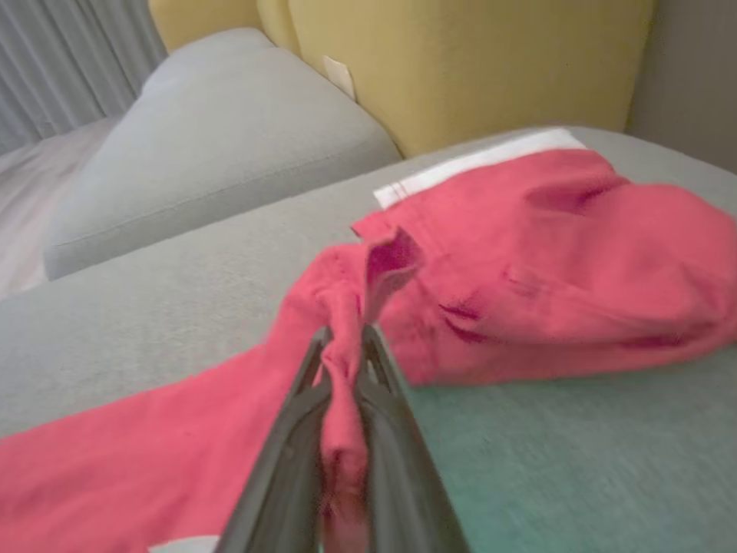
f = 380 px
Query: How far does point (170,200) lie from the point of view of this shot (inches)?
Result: Around 20.2 in.
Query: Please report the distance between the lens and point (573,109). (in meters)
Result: Its depth is about 0.528 m.
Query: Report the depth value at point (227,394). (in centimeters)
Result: 16.2 cm, roughly.
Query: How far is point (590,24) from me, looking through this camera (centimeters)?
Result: 47.1 cm or so.
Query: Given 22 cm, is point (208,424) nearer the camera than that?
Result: Yes.
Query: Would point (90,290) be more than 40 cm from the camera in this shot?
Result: No.
